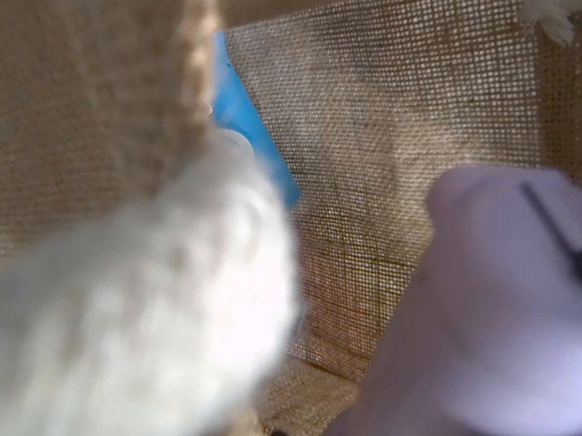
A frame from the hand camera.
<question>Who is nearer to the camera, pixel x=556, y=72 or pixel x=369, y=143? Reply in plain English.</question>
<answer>For pixel x=556, y=72 versus pixel x=369, y=143, closer to the camera is pixel x=556, y=72.</answer>
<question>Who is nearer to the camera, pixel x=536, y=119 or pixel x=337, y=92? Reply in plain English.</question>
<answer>For pixel x=536, y=119 versus pixel x=337, y=92, closer to the camera is pixel x=536, y=119.</answer>
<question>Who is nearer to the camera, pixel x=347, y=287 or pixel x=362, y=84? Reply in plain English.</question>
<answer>For pixel x=347, y=287 versus pixel x=362, y=84, closer to the camera is pixel x=362, y=84.</answer>
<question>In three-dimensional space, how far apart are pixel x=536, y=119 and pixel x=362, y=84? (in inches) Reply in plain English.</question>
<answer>The vector from pixel x=536, y=119 to pixel x=362, y=84 has a length of 2.7 in.</answer>
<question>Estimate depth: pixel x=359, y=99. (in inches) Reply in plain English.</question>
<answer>Along the camera's viewing axis, pixel x=359, y=99 is 8.4 in out.</answer>
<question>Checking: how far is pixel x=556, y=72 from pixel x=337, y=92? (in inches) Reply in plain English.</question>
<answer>The distance separating pixel x=556, y=72 and pixel x=337, y=92 is roughly 3.4 in.</answer>
